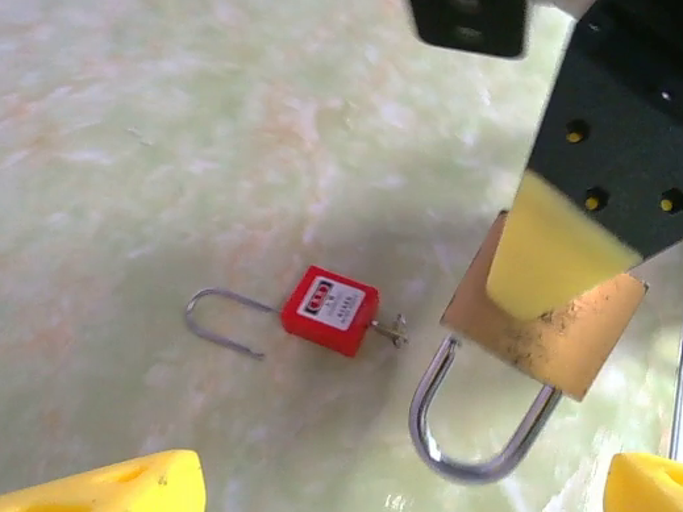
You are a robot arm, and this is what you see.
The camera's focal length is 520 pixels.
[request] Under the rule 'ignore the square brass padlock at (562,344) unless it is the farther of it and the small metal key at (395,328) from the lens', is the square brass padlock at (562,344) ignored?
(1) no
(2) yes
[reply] 2
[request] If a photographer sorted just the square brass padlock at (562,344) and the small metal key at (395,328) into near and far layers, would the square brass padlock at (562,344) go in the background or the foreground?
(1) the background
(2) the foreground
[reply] 2
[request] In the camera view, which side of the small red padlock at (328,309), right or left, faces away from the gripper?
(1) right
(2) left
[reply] 2
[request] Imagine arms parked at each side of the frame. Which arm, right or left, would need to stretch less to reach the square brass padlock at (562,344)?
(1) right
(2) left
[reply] 1
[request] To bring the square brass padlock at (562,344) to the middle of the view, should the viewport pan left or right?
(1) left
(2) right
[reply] 2
